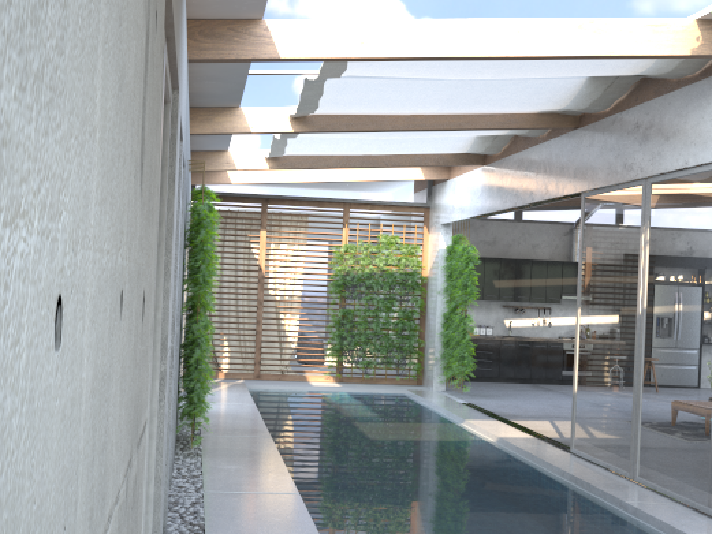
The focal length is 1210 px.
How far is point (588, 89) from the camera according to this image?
37.6 ft

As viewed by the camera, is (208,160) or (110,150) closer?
(110,150)

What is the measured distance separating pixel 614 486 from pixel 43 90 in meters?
10.2

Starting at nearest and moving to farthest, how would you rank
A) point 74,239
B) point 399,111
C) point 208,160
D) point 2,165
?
point 2,165
point 74,239
point 399,111
point 208,160

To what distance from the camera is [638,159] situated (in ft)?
36.4

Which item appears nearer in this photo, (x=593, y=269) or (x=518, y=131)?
(x=593, y=269)

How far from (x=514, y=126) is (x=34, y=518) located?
12.3 meters

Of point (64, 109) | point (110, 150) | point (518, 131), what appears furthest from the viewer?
point (518, 131)

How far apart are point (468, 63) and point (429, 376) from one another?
37.3ft

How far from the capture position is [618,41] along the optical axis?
340 inches

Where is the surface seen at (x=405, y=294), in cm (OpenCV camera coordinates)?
(84, 47, 2057)

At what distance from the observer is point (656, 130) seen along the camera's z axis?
1069cm

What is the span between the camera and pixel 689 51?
28.6 feet

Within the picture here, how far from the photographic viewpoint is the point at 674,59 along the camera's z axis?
9.63m

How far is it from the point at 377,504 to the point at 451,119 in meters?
4.85

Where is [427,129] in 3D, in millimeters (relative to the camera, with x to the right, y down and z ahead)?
(747, -1447, 12748)

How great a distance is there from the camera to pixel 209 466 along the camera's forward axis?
10.5 metres

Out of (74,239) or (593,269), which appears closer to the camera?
(74,239)

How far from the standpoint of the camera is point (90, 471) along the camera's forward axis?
1377 mm

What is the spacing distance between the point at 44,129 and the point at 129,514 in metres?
1.67

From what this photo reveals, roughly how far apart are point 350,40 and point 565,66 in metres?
2.09

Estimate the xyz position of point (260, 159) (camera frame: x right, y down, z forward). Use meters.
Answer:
(-1.32, -1.48, 16.73)

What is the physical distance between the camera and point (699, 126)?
32.1 ft
